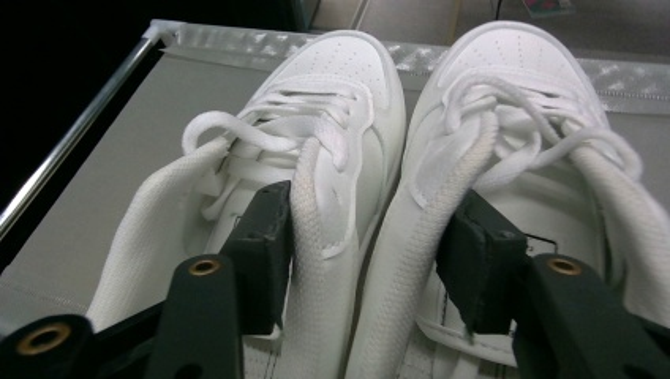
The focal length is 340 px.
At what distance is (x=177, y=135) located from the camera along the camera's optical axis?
0.888ft

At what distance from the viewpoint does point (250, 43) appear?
1.041ft

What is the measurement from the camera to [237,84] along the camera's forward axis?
29.5 cm

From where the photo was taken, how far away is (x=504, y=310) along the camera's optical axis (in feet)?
0.241

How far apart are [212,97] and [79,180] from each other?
0.118 m

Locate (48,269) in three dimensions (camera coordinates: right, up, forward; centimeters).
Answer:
(-18.6, -5.2, 22.2)

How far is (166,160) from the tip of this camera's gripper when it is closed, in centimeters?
20.1

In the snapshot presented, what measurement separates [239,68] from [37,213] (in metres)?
0.190

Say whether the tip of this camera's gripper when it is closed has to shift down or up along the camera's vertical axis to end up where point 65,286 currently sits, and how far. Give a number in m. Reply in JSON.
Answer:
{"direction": "down", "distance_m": 0.055}

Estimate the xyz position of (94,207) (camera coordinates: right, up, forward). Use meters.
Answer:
(-0.171, -0.013, 0.243)

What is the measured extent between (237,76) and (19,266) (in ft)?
0.680

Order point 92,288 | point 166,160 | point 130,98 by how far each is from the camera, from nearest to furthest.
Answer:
1. point 92,288
2. point 166,160
3. point 130,98

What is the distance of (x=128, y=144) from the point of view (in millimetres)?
269

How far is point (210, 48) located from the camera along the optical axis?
1.056ft

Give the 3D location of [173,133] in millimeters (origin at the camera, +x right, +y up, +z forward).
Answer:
(-128, 44, 272)

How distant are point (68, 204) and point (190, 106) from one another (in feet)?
0.375

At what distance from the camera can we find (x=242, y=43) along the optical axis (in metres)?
0.319

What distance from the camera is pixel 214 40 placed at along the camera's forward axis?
1.073 ft

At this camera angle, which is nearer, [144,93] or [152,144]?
[152,144]

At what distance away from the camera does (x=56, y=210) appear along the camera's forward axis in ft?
0.797

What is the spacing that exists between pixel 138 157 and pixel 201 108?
2.46 inches

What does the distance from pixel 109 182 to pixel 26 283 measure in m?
0.080

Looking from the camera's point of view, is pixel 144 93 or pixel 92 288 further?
pixel 144 93

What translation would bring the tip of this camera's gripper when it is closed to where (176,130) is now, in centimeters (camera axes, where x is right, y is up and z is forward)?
(-13.5, 5.4, 16.1)

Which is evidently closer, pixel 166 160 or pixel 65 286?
pixel 65 286

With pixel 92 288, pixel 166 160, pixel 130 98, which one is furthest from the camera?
pixel 130 98
